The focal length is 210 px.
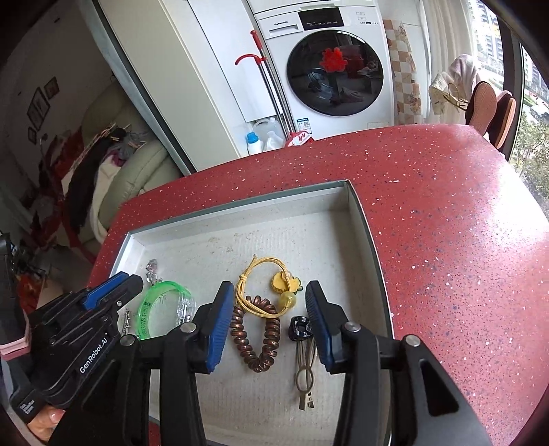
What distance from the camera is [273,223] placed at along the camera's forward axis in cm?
21.8

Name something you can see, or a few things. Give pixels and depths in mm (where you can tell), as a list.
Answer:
- yellow cord bracelet [261, 288]
- copper coil hair tie [256, 340]
- bronze hair clip [304, 364]: 126 mm

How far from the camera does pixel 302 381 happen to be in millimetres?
119

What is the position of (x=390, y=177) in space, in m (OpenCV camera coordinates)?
(0.140, -0.065, 0.208)

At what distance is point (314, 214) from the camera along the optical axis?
0.209 meters

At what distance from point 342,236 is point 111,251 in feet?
1.281

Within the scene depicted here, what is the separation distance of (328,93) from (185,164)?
835 millimetres

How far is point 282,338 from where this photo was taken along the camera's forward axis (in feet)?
0.481

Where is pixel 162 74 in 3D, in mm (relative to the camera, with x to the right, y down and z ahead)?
(-442, -660, 602)

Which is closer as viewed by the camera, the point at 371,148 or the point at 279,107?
the point at 371,148

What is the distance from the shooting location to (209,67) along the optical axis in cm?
71.6

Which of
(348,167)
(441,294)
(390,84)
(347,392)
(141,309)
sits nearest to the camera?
(347,392)

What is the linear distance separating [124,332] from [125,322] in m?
0.013

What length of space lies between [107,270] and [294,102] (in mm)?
1081

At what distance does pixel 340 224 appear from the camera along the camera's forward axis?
0.628 feet

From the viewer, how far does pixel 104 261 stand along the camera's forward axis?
12.18 inches

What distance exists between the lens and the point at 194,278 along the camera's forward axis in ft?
0.681

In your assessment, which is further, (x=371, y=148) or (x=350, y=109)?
(x=350, y=109)
